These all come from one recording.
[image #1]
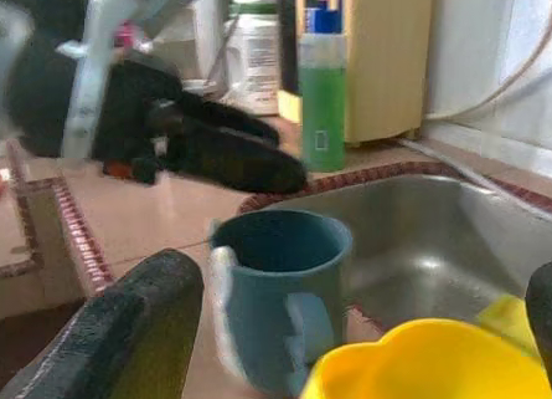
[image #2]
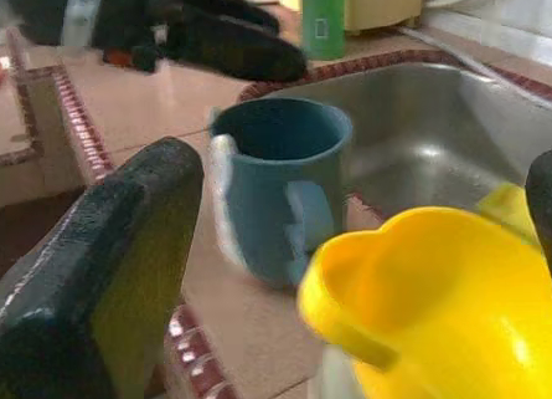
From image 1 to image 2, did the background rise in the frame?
yes

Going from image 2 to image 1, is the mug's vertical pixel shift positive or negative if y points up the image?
negative

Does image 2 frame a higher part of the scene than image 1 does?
no

